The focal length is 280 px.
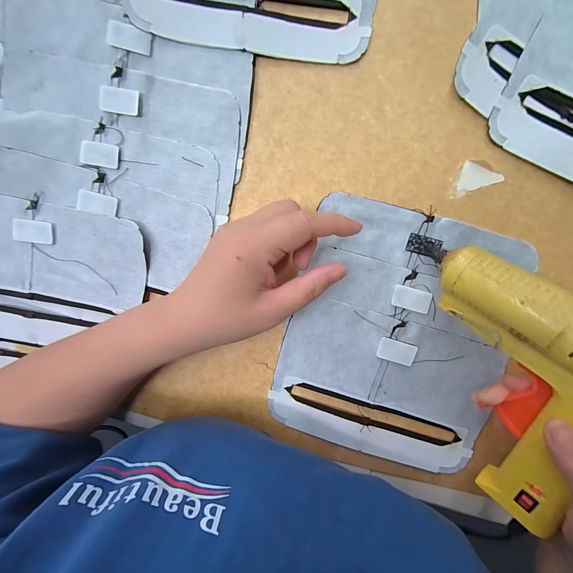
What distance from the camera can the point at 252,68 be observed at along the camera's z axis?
231 millimetres

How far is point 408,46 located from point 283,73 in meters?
0.104

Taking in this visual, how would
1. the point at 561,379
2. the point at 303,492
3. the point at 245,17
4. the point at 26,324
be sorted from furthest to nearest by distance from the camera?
the point at 26,324 > the point at 245,17 > the point at 303,492 > the point at 561,379

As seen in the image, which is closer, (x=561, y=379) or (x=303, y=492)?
(x=561, y=379)

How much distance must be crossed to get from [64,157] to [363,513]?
0.366 metres

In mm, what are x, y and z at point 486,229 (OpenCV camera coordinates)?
(173, -49, 242)

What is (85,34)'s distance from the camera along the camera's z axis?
0.740ft

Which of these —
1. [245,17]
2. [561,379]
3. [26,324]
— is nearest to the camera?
[561,379]

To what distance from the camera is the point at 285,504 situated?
18.5 centimetres

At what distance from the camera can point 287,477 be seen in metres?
0.202

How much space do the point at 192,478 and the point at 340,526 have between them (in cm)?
10.3

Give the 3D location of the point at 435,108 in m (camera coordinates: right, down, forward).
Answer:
(0.124, -0.148, 0.232)

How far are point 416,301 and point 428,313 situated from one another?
0.016m

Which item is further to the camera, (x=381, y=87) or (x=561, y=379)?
(x=381, y=87)

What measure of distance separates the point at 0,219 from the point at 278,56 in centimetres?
27.5

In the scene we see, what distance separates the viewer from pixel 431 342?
0.250 metres

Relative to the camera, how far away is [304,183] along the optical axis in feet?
0.801

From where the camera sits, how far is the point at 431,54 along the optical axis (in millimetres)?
229

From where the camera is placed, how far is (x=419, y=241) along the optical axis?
0.243m

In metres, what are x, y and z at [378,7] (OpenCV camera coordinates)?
(0.074, -0.226, 0.227)

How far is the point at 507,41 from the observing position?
0.698 feet
